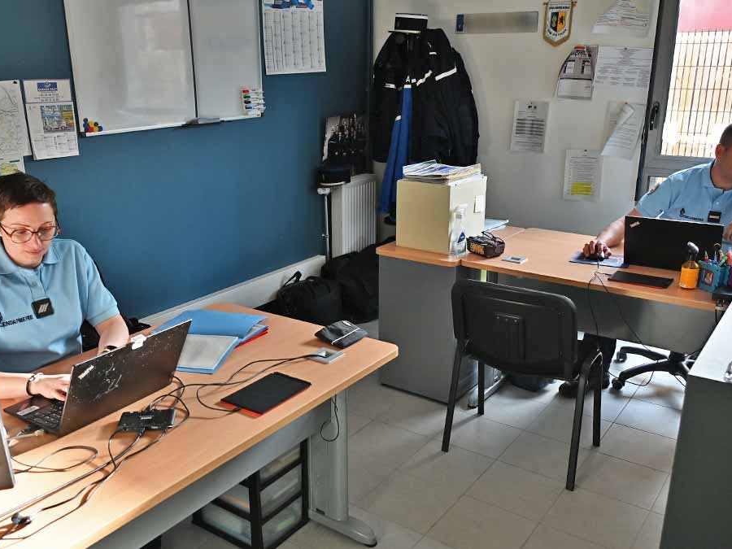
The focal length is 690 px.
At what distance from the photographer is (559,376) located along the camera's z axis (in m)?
2.79

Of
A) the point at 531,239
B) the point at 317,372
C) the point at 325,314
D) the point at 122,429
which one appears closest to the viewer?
the point at 122,429

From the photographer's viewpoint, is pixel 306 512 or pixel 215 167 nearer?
pixel 306 512

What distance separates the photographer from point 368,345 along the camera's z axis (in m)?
2.32

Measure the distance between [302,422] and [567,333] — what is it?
1.09 metres

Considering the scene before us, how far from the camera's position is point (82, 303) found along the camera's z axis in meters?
2.37

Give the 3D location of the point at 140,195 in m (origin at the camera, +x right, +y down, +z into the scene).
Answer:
(-1.23, -0.43, 3.73)

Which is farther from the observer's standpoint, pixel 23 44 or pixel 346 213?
pixel 346 213

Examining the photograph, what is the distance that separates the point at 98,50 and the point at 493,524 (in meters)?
2.81

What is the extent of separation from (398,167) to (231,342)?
2.79 metres

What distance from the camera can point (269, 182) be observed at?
456 cm

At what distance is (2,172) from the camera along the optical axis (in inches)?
120

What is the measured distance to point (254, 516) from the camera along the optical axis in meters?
2.35

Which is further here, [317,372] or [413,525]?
[413,525]

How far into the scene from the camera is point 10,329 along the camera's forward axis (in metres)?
2.11

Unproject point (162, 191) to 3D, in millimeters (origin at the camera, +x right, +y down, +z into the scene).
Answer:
(-1144, -466, 3849)

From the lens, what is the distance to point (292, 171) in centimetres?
472

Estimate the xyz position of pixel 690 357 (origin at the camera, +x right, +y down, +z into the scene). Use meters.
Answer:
(1.65, 0.42, 3.56)

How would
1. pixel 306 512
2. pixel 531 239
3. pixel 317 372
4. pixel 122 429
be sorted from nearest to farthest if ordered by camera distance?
pixel 122 429
pixel 317 372
pixel 306 512
pixel 531 239

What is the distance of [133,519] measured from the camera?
161cm

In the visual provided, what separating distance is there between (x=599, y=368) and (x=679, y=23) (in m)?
2.35

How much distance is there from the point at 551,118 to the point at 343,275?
1.72 m

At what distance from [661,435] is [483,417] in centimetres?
81
